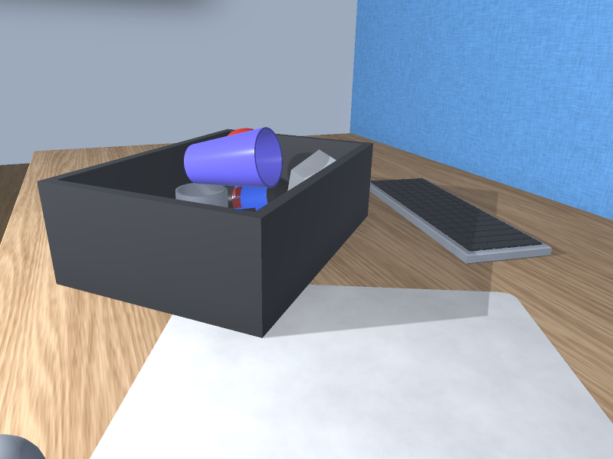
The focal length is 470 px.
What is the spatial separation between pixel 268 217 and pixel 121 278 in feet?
0.61

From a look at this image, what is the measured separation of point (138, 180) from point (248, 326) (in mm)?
280

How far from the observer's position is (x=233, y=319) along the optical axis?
1.468 ft

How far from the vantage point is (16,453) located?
25.0cm

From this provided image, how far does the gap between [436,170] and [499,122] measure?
16.8 cm

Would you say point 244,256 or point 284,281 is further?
point 284,281

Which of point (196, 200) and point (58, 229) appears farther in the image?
point (196, 200)

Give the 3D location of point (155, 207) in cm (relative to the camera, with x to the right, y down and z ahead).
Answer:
(-14.1, -2.0, 43.8)

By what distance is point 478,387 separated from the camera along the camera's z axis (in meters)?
0.38

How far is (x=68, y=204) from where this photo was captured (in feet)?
1.57

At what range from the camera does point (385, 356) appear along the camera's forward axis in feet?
1.38

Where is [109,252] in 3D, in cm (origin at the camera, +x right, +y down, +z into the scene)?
(-20.1, 2.4, 48.1)

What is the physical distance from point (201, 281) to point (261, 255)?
75 mm

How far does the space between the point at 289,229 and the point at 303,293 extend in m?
0.10

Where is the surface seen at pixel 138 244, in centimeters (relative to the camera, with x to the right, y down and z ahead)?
(-16.6, 1.5, 46.2)

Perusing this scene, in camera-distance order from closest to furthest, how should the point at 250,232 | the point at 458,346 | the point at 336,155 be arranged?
the point at 250,232
the point at 458,346
the point at 336,155

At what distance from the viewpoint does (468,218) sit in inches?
28.43

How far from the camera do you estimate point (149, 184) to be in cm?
63.1

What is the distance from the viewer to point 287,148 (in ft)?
2.53

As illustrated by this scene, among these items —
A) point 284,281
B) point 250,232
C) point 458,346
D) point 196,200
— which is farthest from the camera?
point 196,200

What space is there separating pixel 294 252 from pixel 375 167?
652mm

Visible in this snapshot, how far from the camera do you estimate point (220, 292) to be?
0.44 m

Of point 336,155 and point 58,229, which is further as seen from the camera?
point 336,155
